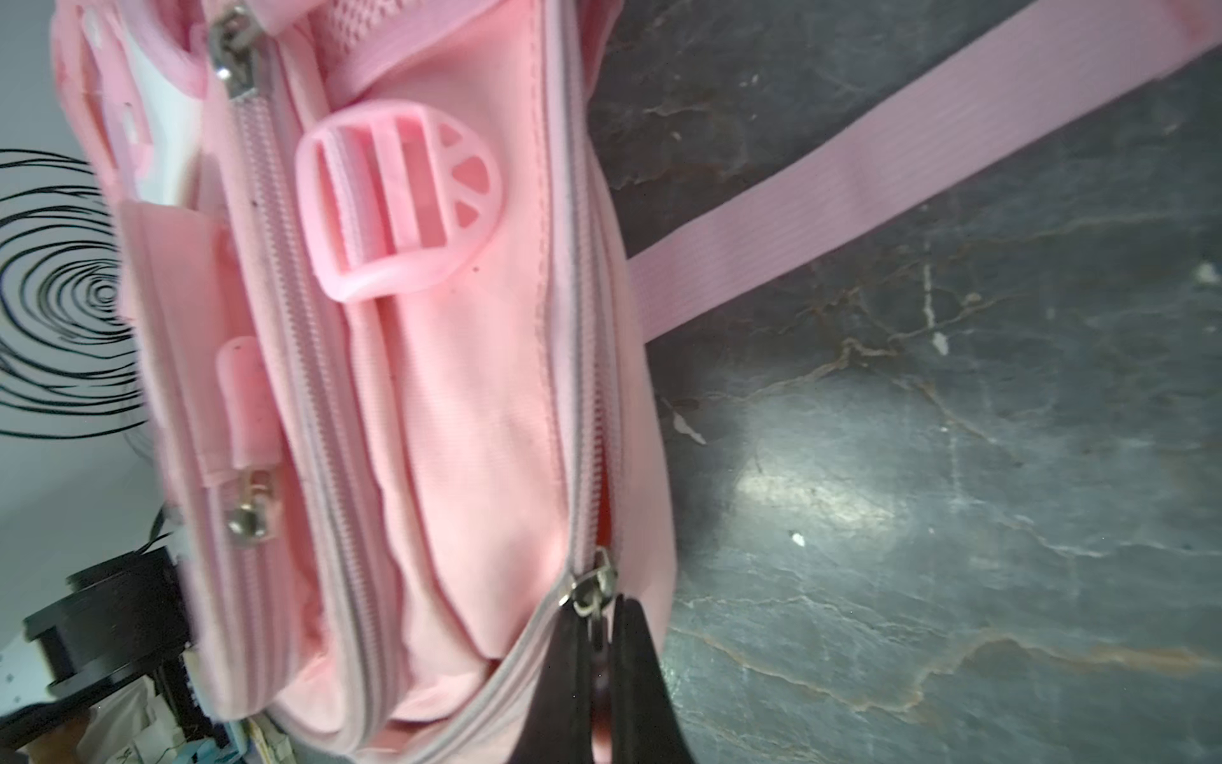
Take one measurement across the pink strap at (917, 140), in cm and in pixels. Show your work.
Real size: about 2.8 cm
Edge pixels: (894, 95), (944, 190)
Apparent size = sqrt((944 - 894)^2 + (190 - 95)^2) = 107 px
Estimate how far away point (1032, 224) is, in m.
0.108
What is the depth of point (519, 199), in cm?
8.5
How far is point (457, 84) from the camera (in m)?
0.086
